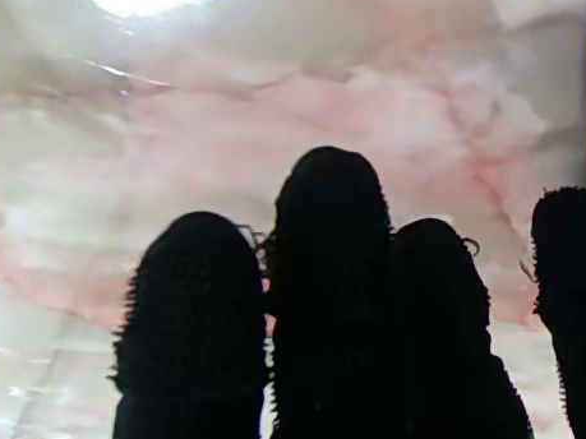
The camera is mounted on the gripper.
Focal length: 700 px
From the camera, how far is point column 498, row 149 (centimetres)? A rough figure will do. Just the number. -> 16
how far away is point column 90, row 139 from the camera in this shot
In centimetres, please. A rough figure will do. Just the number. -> 18
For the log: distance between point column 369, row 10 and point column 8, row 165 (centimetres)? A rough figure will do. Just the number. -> 11
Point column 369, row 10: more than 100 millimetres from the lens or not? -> yes
